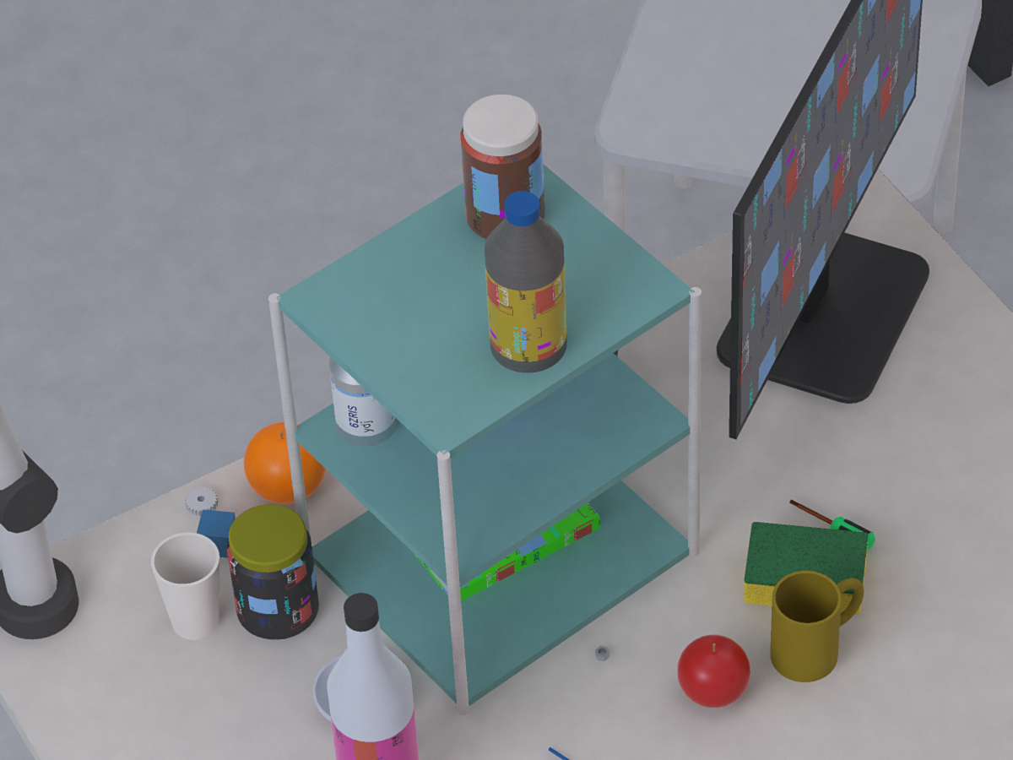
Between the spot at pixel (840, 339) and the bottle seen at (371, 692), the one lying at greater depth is the spot at pixel (840, 339).
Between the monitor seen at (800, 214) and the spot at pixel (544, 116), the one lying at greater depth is the spot at pixel (544, 116).
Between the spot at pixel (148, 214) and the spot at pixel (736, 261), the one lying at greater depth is the spot at pixel (148, 214).
